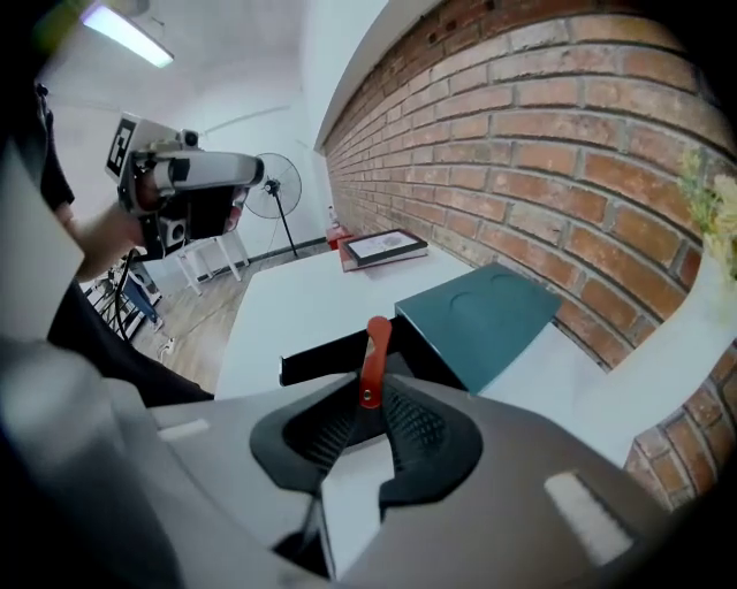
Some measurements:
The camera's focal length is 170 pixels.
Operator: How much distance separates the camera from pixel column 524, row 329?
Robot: Approximately 176 millimeters.
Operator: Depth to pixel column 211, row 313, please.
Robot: Approximately 1533 millimeters.
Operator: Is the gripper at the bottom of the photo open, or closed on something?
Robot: It is closed on a small object with a red end.
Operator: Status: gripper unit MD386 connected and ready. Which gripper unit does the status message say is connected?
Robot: The connected gripper unit is MD386.
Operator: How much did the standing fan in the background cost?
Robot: Can't tell from the photo.
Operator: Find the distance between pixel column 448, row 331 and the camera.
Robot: 195 millimeters.
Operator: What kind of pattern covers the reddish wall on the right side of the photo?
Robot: Brick
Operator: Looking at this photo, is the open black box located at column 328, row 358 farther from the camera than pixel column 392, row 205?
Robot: No.
